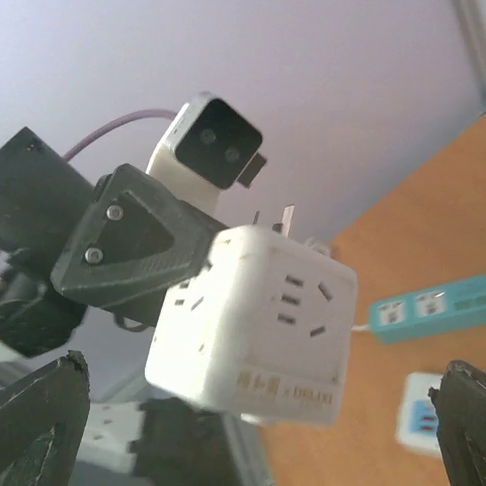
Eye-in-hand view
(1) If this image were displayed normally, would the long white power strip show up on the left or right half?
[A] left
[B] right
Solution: B
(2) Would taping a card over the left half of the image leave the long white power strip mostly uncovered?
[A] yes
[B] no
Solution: A
